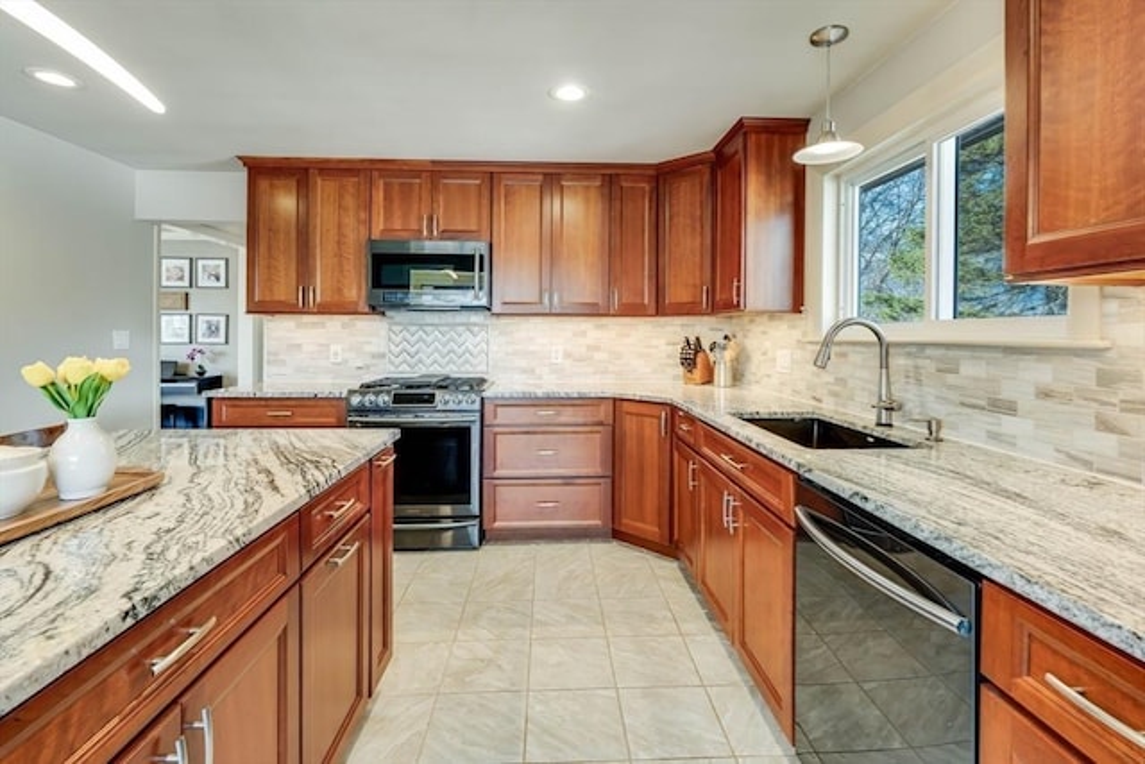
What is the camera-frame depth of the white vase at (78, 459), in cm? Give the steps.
Opposite edges: (82, 417), (82, 499)
Actual size parallel to the image plane ≈ 14.5 cm
Apparent size = 499 - 417 = 82 px
Focal length ≈ 560 px
Distance = focal length × actual size / apparent size = 560 × 14.5 / 82 = 99.0 cm
